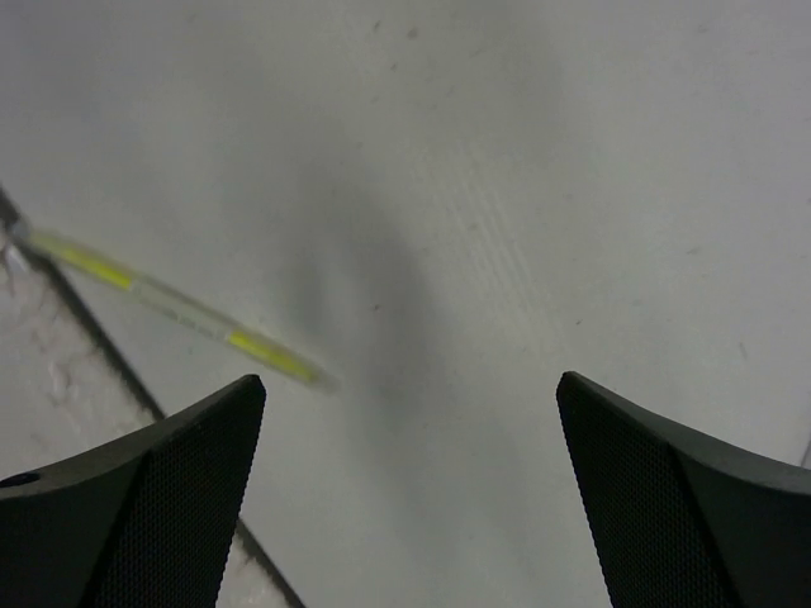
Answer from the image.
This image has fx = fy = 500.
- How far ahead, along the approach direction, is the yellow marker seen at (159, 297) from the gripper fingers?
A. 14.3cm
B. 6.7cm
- B
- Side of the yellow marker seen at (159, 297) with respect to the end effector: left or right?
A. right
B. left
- B
